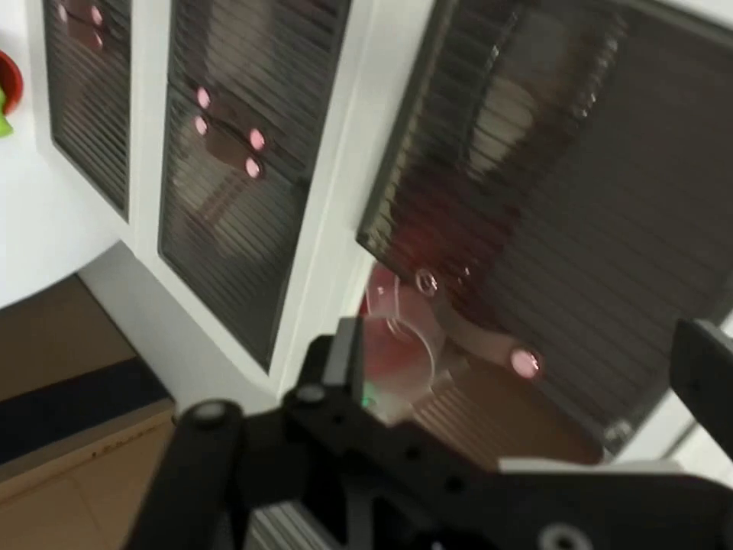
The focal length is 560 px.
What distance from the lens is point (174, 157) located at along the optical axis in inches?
23.27

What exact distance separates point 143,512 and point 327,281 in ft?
1.17

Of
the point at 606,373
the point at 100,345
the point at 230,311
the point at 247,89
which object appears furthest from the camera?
the point at 100,345

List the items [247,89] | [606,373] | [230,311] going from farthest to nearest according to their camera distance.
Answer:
[230,311], [247,89], [606,373]

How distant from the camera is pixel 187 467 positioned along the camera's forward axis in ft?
0.31

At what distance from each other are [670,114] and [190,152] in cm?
44.4

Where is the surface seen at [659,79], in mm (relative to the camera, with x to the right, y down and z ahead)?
(138, -92, 255)

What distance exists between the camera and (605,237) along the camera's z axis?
0.29 meters

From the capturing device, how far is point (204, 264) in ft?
2.05

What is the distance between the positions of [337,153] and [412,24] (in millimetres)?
103

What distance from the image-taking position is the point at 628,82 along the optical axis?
26.5cm

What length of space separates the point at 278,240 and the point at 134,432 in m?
1.46

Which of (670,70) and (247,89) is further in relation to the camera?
(247,89)

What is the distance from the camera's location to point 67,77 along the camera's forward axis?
2.348ft

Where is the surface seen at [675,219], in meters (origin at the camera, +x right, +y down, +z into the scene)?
(0.152, -0.027, 0.266)

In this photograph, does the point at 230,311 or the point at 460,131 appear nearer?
the point at 460,131

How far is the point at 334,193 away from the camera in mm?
404

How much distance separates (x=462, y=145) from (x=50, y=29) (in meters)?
0.61

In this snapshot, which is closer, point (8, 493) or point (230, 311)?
point (230, 311)

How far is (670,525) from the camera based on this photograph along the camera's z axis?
0.08 meters

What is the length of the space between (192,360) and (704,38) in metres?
1.56

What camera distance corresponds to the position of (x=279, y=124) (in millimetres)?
452

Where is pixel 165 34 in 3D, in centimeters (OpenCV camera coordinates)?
(-18.2, -21.9, 52.7)
